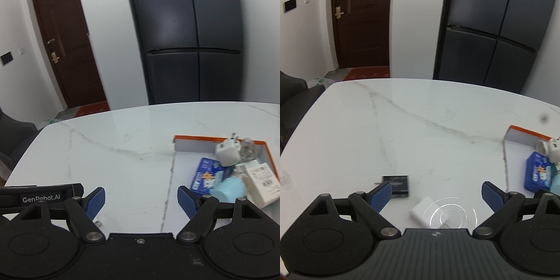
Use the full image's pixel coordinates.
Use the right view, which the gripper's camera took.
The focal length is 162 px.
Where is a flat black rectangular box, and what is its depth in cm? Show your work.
Location: (399, 185)
Opposite edges: (395, 175), (395, 197)
Apparent span = 197 - 175 = 22 px
True span ~ 3.6 cm
Distance from the camera = focal length * true span / apparent span = 162 * 3.6 / 22 = 26.5 cm
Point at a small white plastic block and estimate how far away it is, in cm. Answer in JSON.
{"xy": [422, 210], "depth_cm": 23.9}
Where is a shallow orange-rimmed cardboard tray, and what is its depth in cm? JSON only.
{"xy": [520, 131], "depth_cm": 34.7}
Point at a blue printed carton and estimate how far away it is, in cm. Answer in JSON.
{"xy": [538, 175], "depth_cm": 28.3}
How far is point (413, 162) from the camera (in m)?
0.309
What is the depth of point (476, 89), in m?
0.511
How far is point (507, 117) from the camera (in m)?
0.439
